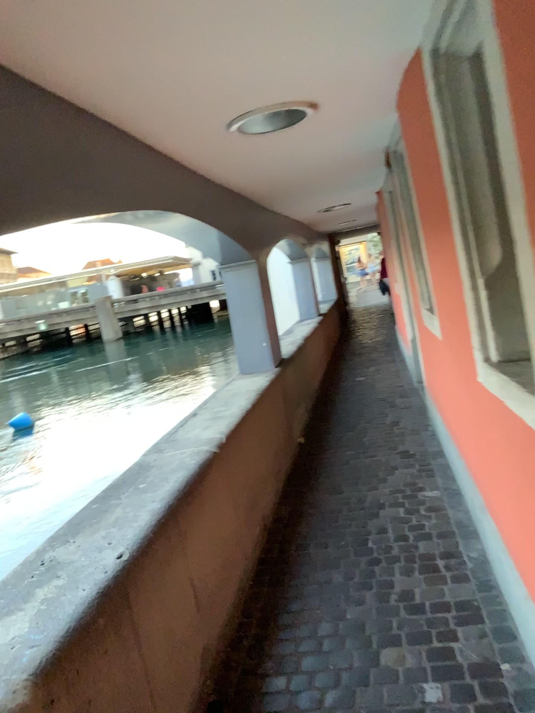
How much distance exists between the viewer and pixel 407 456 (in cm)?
399

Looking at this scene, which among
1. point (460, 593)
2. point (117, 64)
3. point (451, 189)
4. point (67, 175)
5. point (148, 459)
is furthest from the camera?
point (148, 459)

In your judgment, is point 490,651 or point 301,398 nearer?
point 490,651

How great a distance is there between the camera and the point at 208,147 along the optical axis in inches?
109

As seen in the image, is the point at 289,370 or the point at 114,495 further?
the point at 289,370

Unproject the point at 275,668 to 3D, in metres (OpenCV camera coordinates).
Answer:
(0.03, 1.15, 2.14)

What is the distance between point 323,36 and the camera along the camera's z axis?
5.74ft

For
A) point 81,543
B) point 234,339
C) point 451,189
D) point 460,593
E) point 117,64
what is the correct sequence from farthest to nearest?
point 234,339
point 460,593
point 451,189
point 81,543
point 117,64

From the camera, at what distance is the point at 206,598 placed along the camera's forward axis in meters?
2.21

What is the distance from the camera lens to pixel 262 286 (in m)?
4.64

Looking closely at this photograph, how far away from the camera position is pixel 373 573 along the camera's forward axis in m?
2.61

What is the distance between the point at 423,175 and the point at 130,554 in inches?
73.3

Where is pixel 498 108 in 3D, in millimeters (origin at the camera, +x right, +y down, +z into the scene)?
(542, -560, 1385)

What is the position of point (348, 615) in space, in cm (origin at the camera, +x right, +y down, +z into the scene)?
(32, 106, 235)

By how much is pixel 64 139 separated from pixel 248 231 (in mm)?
2499

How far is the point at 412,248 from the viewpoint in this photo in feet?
14.1

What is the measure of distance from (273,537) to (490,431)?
4.73 ft

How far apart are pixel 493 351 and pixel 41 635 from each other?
1523 mm

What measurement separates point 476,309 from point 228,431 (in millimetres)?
1448

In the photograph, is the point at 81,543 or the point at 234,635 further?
the point at 234,635

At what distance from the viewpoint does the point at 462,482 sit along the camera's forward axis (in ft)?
10.8

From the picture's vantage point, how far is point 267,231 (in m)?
4.84

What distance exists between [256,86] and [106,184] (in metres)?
0.62
